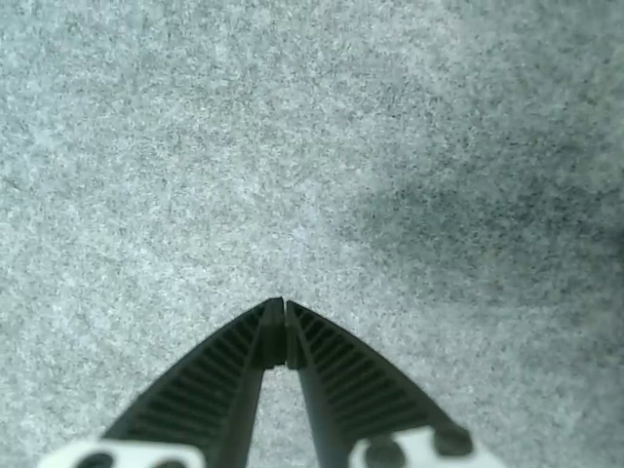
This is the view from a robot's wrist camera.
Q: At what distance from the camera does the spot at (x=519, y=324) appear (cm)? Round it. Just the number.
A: 18
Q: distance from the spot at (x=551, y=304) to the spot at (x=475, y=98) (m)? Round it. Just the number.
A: 0.09
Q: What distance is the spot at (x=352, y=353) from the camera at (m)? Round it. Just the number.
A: 0.10
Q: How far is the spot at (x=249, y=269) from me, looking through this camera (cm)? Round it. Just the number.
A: 19
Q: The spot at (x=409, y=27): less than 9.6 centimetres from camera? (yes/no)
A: no
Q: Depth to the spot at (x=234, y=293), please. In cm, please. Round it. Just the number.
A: 19
